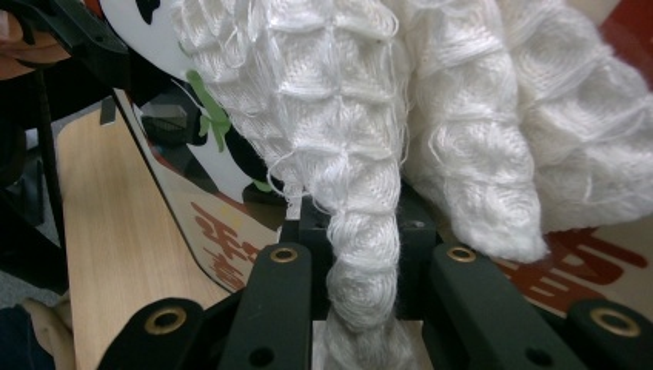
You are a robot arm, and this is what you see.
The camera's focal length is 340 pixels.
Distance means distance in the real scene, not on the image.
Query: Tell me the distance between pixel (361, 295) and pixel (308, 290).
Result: Approximately 1.6 cm.
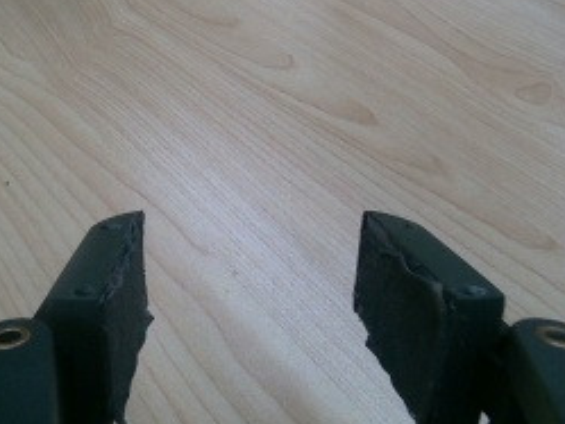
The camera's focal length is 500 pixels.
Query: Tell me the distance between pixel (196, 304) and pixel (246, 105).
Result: Approximately 9.8 cm.
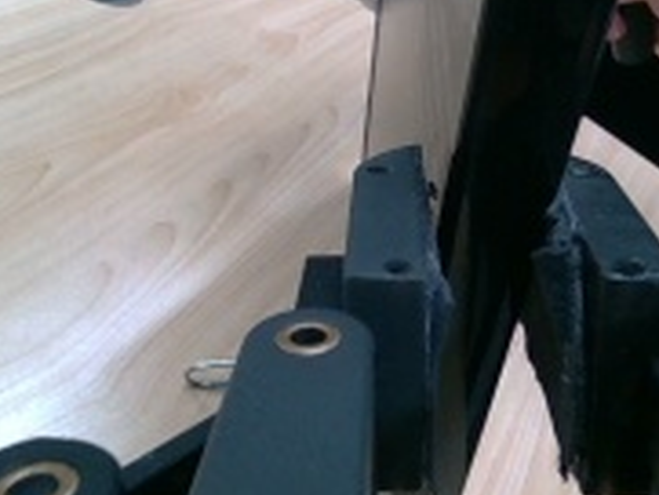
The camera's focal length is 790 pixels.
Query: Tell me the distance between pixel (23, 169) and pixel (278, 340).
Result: Approximately 34.4 cm.
